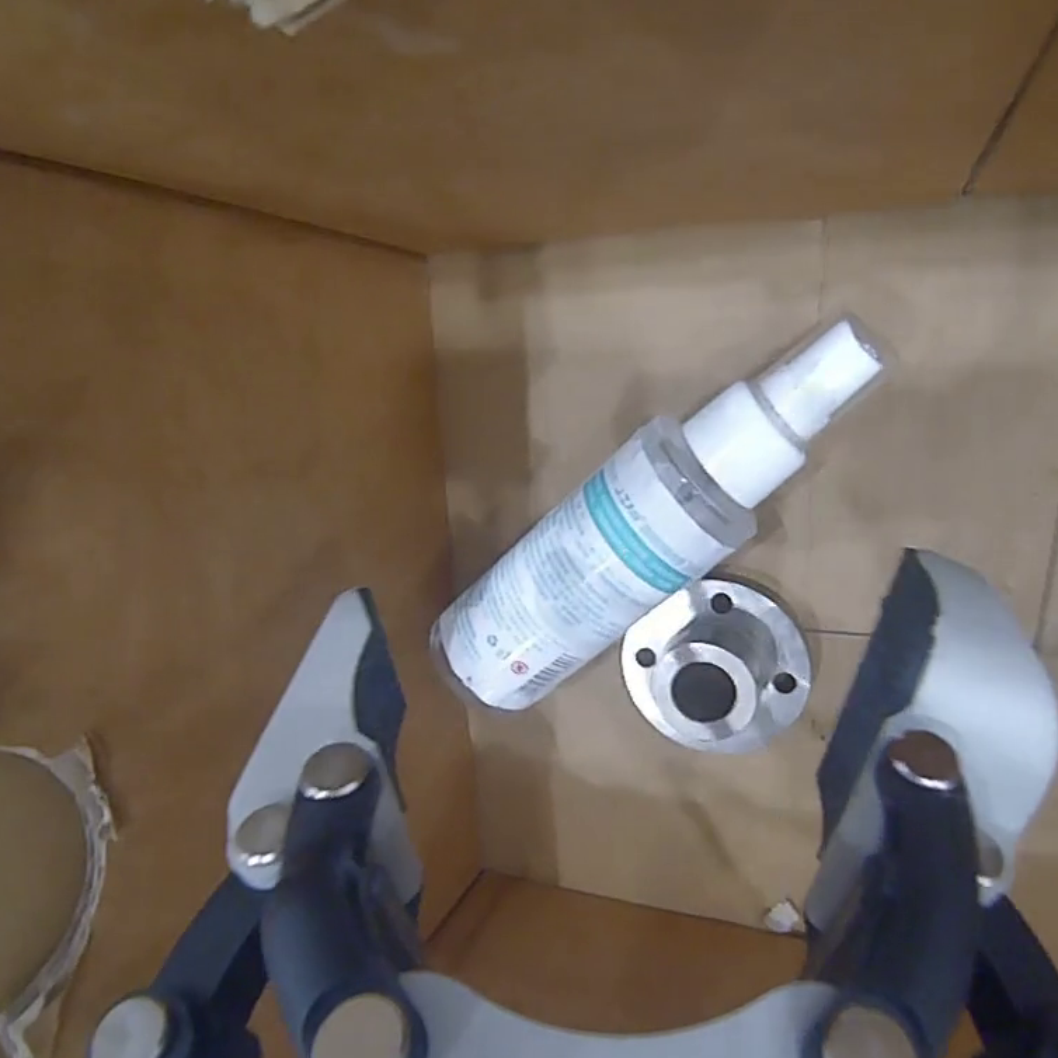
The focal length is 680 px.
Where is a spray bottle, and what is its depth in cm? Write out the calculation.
Location: (665, 507)
Edges: (450, 674), (875, 344)
Size in the image = sqrt((875 - 450)^2 + (674 - 344)^2) = 538 px
Actual size ≈ 14.2 cm
Distance = focal length * actual size / size in the image = 680 * 14.2 / 538 = 17.9 cm
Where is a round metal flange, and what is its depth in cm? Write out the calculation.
Location: (716, 665)
Edges: (652, 724), (785, 612)
Size in the image = sqrt((785 - 652)^2 + (724 - 612)^2) = 174 px
Actual size ≈ 5.0 cm
Distance = focal length * actual size / size in the image = 680 * 5.0 / 174 = 19.5 cm
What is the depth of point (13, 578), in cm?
10.7
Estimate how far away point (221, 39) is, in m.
0.078
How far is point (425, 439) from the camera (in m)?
0.204
